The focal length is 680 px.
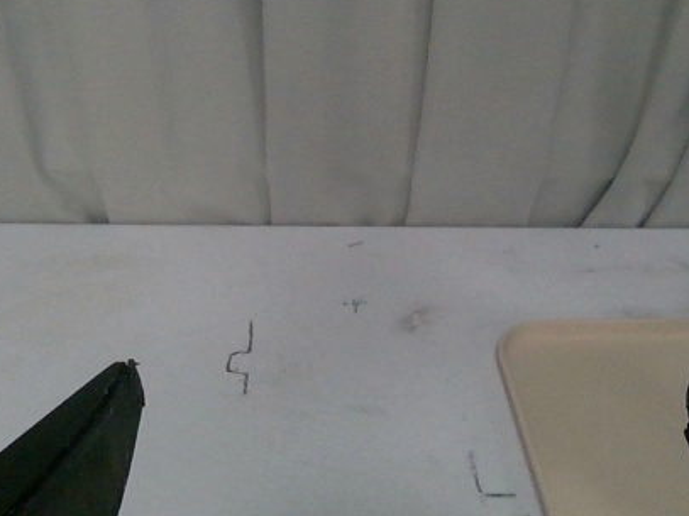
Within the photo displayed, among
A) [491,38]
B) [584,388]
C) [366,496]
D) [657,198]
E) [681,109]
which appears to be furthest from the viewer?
[657,198]

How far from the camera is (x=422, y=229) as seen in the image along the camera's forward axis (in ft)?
2.00

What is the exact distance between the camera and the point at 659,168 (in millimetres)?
559

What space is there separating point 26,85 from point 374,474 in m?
0.38

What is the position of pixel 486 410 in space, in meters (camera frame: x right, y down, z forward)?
(0.089, 0.095, 0.432)

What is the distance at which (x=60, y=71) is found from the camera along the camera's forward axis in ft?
1.62

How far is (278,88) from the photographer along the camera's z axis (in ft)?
1.64

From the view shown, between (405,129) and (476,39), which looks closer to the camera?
(476,39)

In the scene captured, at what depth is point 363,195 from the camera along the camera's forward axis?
0.58 metres

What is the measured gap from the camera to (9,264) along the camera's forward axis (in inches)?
21.78

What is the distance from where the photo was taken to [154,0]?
0.45 m

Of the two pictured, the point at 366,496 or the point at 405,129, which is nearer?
the point at 366,496

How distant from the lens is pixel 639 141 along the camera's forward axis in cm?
53.5

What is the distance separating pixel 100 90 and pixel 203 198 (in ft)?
0.42

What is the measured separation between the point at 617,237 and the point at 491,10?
0.833 ft

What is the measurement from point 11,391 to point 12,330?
64mm

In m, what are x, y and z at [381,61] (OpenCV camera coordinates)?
(0.027, -0.145, 0.490)

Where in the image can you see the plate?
(645,461)
